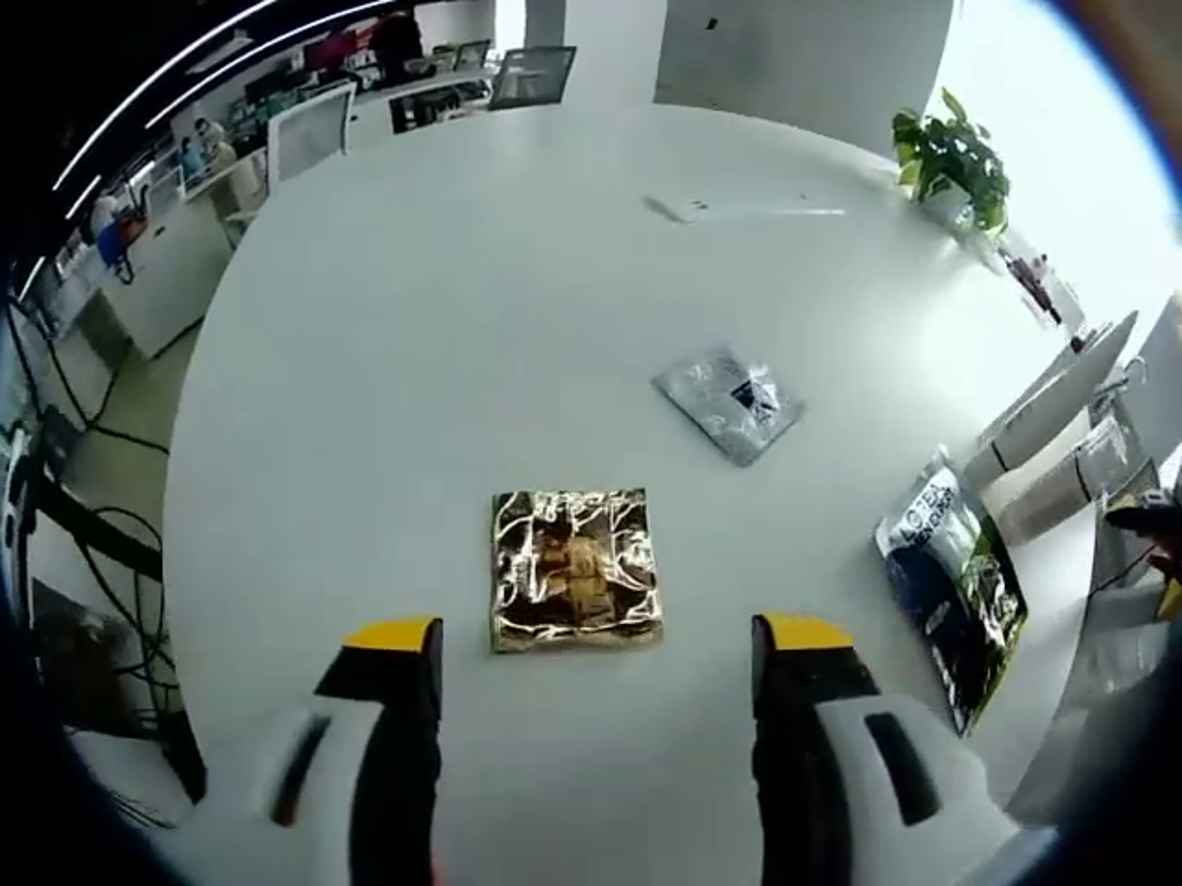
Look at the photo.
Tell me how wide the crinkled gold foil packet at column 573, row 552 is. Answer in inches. 2.4 in.
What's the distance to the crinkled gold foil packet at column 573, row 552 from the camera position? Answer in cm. 14.5 cm.
